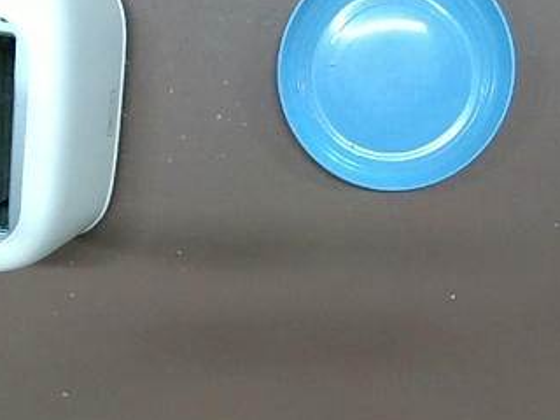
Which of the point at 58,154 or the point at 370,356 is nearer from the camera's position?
the point at 58,154

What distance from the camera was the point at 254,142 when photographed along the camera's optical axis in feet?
1.98

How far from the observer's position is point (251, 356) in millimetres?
642

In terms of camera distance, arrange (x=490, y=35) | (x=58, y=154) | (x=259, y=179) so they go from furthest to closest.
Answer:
1. (x=259, y=179)
2. (x=490, y=35)
3. (x=58, y=154)

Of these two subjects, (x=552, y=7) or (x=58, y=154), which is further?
(x=552, y=7)

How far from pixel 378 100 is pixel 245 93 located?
116 mm

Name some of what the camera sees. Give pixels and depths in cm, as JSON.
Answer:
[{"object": "blue plate", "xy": [398, 67], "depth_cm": 58.2}]

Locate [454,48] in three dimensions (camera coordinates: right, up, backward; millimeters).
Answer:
(148, 137, -576)

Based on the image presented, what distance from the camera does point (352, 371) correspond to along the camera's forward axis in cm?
64.4

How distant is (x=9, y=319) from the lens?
637 millimetres

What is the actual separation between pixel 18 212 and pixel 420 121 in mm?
336

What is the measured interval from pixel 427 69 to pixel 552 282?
0.760 ft

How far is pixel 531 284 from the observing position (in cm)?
62.5

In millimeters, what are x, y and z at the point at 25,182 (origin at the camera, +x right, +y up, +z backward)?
(-166, 18, -445)

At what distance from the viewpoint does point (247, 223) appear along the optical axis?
617 mm

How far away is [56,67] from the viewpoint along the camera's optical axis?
0.44 m

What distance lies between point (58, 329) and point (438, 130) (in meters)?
0.39

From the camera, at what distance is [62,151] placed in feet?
1.49
